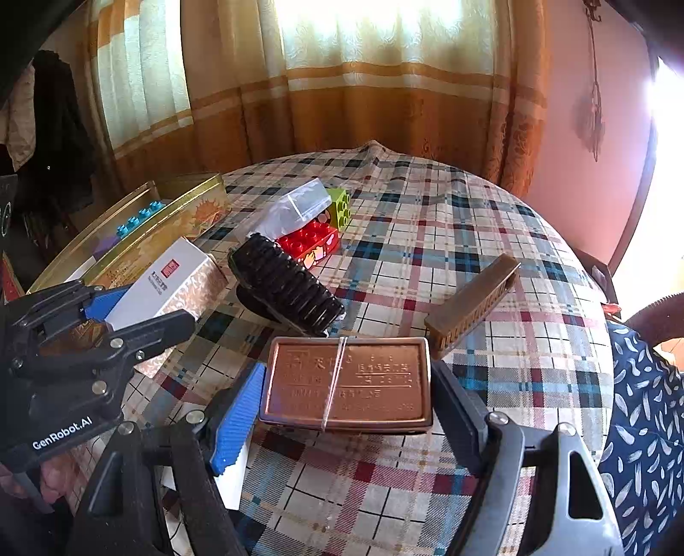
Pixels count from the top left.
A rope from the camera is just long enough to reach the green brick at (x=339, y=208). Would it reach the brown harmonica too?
yes
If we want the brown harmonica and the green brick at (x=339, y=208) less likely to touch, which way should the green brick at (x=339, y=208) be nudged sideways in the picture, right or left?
left
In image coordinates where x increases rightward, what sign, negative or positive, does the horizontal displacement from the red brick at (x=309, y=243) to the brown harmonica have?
positive
